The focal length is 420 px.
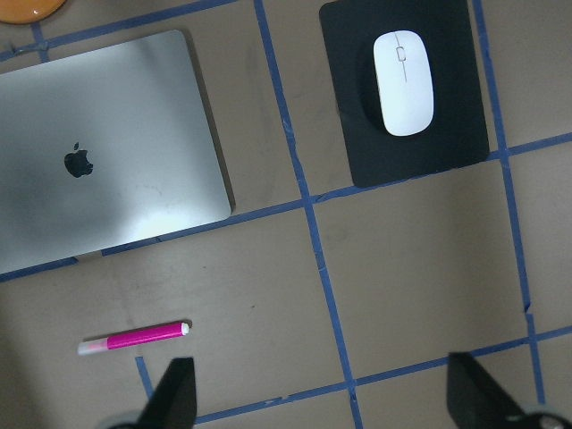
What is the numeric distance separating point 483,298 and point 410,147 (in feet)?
0.68

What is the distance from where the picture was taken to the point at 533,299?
51.0 centimetres

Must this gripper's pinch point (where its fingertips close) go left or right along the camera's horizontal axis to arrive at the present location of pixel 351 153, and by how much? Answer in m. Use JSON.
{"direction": "right", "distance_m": 0.061}

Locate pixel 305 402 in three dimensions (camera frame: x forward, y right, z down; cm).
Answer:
(52.1, 2.3, 23.5)

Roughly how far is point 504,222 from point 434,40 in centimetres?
22.6

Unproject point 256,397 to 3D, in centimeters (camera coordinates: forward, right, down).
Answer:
(51.7, -3.8, 22.6)

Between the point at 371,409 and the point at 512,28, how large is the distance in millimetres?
481

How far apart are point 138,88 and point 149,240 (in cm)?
17.0

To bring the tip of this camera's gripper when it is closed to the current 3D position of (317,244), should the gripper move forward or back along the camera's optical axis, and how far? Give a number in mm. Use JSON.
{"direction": "forward", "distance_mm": 328}

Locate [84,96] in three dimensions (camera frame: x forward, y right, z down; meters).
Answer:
(0.449, -0.220, -0.129)

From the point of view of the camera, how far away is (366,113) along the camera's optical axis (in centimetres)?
46.6

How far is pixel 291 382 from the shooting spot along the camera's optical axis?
1.691 feet

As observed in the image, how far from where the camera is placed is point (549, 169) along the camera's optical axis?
1.591 feet

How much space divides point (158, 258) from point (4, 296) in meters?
0.19

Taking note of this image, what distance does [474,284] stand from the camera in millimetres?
504

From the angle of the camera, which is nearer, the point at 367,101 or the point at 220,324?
the point at 367,101

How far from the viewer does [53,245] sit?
47.3 cm

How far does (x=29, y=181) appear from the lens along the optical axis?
46.2 cm

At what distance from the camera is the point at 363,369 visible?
1.694 ft

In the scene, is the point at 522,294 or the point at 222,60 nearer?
the point at 222,60

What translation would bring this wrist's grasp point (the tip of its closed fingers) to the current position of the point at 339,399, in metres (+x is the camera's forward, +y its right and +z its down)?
(0.361, 0.053, 0.173)

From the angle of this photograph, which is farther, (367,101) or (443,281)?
(443,281)

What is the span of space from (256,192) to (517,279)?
1.096 ft

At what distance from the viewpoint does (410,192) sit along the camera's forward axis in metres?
0.48

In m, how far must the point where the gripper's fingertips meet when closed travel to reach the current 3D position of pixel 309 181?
0.33
